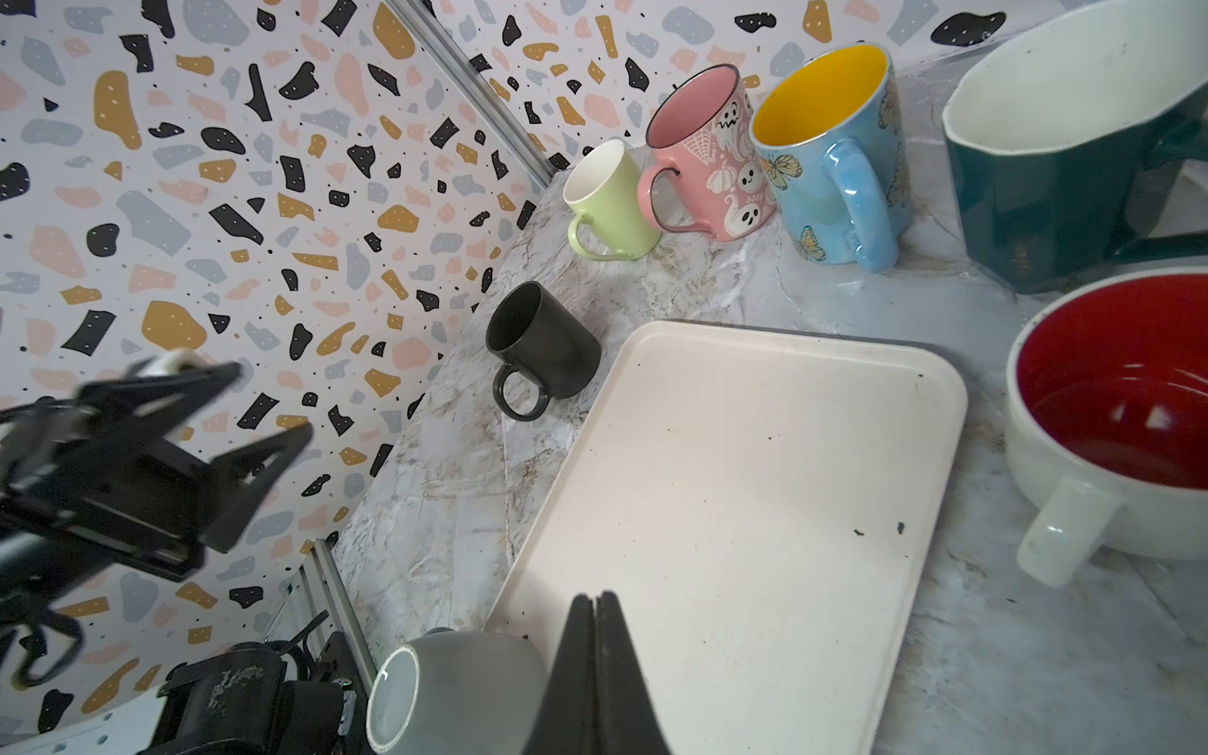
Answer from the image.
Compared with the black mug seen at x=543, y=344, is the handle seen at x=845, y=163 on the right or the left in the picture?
right

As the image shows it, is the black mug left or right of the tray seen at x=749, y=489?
left

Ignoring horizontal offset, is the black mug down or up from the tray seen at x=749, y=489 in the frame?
up

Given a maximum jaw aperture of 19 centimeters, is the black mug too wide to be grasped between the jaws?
No

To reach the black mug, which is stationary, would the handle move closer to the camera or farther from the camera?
farther

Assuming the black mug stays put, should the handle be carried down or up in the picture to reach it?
down

